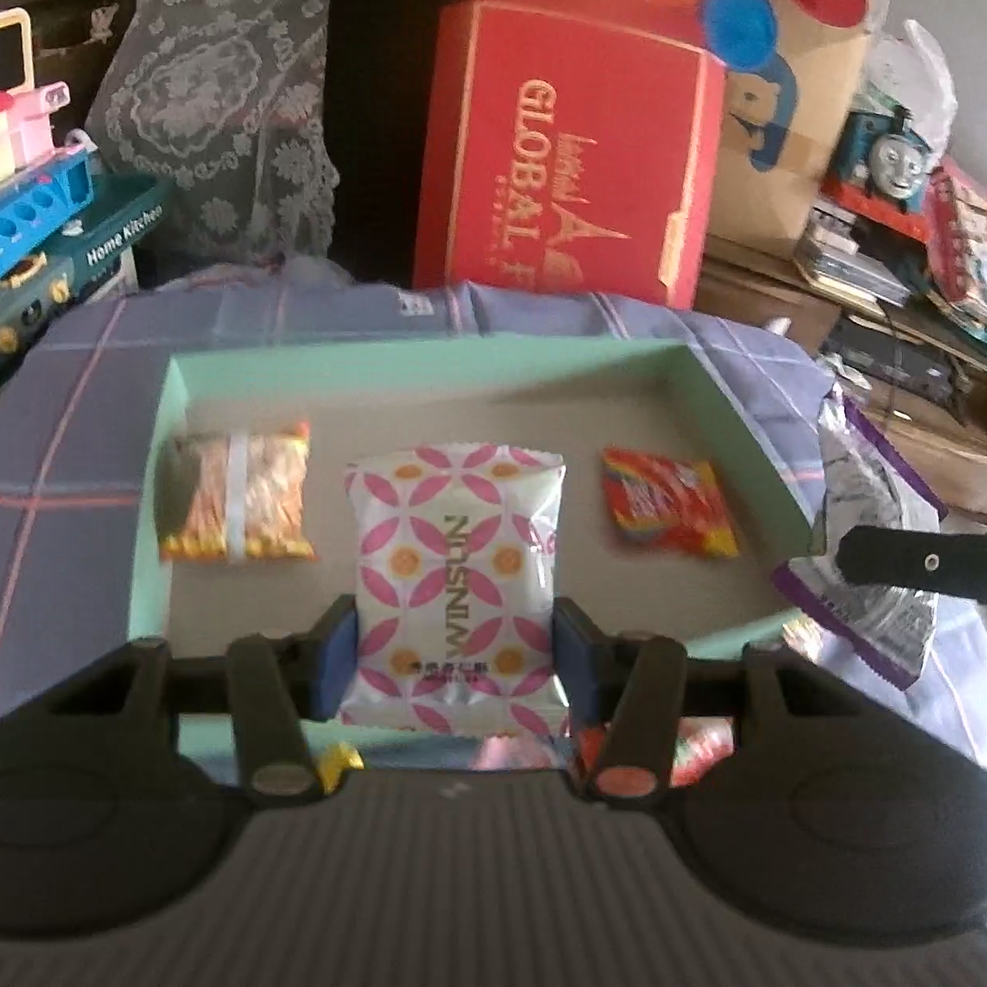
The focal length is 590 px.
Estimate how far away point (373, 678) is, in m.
0.128
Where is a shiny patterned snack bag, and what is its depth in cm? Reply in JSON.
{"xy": [456, 525], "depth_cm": 14.0}
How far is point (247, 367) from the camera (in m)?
0.367
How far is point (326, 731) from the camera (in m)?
0.232
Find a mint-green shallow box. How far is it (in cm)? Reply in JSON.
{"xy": [571, 396], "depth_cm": 44.9}
